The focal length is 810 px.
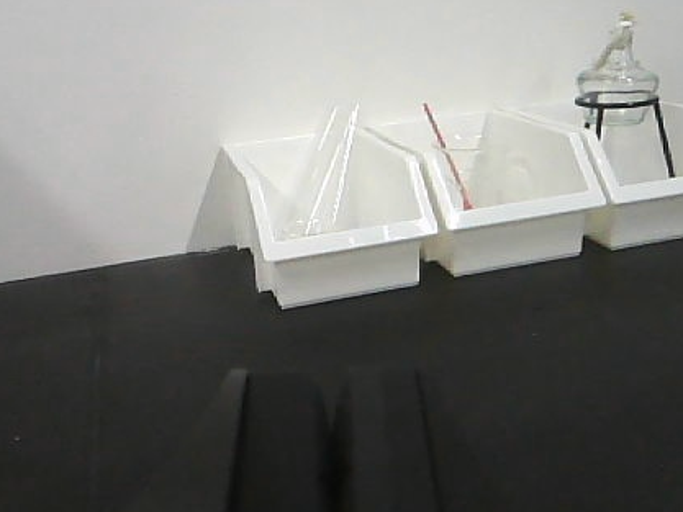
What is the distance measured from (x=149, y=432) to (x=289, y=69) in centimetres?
45.2

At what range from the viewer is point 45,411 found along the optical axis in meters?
0.561

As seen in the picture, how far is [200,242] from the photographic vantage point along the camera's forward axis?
0.875 metres

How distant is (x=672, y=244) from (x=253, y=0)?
0.473 metres

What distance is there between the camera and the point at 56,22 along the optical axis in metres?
0.770

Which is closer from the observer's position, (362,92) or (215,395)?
(215,395)

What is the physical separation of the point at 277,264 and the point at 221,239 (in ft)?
0.741

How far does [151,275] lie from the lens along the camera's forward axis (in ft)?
2.655

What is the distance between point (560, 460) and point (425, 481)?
0.395m

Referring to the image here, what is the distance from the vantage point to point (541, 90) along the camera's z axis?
931 millimetres

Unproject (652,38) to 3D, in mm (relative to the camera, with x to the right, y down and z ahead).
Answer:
(364, -256, 948)

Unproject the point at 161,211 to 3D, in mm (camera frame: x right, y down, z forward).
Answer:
(-191, -47, 853)

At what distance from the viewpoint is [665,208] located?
761 mm

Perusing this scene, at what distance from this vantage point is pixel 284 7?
2.699 feet

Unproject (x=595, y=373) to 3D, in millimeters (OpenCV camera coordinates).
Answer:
(169, 78, 547)

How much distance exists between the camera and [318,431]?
0.100 meters

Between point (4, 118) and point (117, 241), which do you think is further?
point (117, 241)

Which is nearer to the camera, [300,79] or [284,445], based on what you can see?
[284,445]

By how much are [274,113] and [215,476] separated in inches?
30.96

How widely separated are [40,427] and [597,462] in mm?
349

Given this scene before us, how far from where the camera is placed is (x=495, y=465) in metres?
0.457

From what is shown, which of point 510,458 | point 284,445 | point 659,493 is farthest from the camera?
point 510,458

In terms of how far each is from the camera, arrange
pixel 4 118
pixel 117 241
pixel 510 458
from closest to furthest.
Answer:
pixel 510 458
pixel 4 118
pixel 117 241
